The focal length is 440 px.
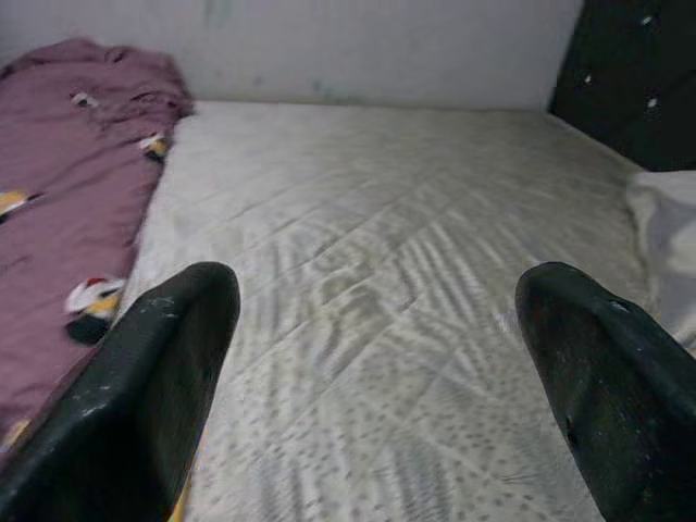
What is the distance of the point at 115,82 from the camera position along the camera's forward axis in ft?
3.71

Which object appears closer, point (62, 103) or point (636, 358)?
point (636, 358)

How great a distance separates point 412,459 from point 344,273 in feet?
1.06

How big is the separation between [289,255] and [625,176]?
3.176ft

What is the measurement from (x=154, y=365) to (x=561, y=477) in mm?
525

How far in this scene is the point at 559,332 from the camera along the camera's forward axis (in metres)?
0.08

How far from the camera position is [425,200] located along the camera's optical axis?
948 millimetres

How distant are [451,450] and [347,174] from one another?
0.68m

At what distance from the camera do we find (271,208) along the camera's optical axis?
2.834ft

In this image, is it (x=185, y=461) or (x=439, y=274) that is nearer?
(x=185, y=461)

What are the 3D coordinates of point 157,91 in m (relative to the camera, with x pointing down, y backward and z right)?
(-0.449, -1.151, -0.506)

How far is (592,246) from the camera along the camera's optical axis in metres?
0.87

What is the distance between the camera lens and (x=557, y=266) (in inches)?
3.63

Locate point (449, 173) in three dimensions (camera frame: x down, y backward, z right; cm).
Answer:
(-21.9, -107.7, 24.1)

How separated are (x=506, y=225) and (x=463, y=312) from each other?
30.8 cm

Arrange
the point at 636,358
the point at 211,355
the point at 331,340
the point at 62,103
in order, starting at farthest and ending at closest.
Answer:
the point at 62,103, the point at 331,340, the point at 211,355, the point at 636,358

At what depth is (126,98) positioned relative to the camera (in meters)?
1.11

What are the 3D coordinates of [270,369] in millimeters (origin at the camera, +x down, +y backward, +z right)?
(132, -553, -100)

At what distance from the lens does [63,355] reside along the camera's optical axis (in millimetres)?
510

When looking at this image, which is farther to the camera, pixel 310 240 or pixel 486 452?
pixel 310 240

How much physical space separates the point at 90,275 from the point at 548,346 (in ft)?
2.24

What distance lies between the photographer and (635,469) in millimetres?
65

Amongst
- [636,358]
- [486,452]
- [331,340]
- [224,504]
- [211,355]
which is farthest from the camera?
[331,340]
